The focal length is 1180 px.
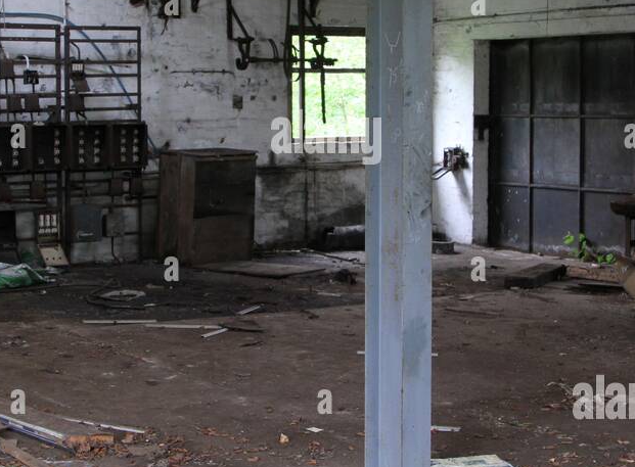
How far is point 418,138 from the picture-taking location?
543 cm

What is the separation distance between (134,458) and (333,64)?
9.73 meters

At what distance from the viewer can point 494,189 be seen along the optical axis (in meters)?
15.5

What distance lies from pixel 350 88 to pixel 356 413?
8.78m

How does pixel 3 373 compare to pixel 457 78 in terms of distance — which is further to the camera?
pixel 457 78

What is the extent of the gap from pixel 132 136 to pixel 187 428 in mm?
6891

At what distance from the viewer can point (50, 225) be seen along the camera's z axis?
1327cm

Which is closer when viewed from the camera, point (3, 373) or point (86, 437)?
point (86, 437)

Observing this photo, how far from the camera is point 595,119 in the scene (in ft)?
46.2

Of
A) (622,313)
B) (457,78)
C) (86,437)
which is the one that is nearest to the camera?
(86,437)

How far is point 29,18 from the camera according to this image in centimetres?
1315

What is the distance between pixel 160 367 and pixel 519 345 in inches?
114

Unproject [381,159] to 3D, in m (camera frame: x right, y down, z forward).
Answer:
(0.30, -0.34, 5.46)

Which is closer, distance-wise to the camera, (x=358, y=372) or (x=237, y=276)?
(x=358, y=372)

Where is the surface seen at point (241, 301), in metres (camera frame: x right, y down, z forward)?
(-0.73, 0.66, 11.46)

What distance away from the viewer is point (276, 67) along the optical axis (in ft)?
49.5

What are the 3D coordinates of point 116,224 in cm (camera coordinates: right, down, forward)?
(-235, -11, 1378)

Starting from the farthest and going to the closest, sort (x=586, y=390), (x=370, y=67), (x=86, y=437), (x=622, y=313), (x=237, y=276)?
(x=237, y=276) → (x=622, y=313) → (x=586, y=390) → (x=86, y=437) → (x=370, y=67)

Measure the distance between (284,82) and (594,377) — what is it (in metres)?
7.78

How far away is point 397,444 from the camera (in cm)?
558

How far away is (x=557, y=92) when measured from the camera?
571 inches

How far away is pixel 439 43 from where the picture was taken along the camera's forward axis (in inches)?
627

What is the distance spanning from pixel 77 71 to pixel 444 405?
24.2ft
